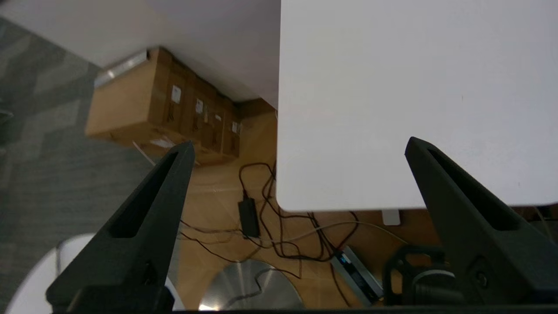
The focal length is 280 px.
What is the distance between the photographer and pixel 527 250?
70 mm

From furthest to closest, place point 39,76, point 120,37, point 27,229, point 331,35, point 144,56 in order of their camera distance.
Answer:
point 39,76
point 27,229
point 144,56
point 120,37
point 331,35

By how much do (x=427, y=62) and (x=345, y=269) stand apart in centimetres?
87.4

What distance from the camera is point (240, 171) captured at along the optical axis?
1526 mm

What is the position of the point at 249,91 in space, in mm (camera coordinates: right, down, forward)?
(-175, -356, 1459)

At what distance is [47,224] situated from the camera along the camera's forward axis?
7.972ft

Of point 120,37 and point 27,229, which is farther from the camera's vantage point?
point 27,229

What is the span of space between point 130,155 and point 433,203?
2.36m

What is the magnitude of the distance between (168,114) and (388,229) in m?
0.99

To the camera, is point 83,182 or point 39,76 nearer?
point 83,182

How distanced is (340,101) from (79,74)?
3.29 meters

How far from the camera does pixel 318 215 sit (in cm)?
125.2

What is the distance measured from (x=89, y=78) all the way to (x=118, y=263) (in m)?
3.36

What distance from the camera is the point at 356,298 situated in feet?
3.60

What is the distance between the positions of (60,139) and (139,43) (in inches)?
90.33

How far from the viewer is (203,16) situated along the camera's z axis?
0.88m

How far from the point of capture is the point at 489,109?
1.355ft

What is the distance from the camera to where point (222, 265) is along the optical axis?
1419 millimetres

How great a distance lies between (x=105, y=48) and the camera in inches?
44.20

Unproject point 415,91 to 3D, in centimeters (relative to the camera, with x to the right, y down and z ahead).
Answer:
(22.1, -11.5, 46.9)

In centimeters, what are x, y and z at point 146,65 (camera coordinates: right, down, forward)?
(-54.0, -37.5, 110.6)

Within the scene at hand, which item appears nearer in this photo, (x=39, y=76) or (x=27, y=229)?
(x=27, y=229)

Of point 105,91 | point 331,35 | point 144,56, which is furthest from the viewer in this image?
point 105,91
